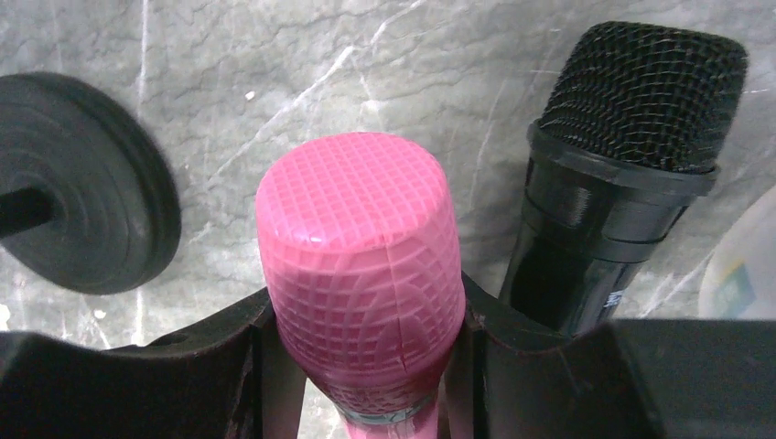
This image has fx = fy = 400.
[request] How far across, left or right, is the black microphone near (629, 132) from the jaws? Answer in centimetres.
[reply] From here, 6.2 centimeters to the right.
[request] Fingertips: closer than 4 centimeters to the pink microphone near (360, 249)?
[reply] No
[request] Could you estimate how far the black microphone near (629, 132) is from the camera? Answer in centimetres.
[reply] The depth is 9.4 centimeters.
